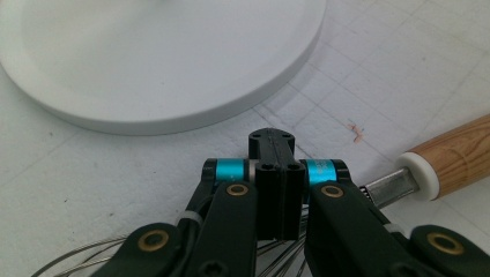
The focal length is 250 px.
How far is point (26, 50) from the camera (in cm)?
14.3
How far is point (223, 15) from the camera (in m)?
0.152
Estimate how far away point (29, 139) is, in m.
0.130
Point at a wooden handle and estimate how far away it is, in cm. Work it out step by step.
Position in the image: (454, 152)
Edges: (448, 131), (471, 183)
Apparent size = √((471 - 448)² + (183 - 131)²) = 57 px
Real size ≈ 2.4 cm
Depth = focal length × real size / apparent size = 250 × 2.4 / 57 = 10.5 cm
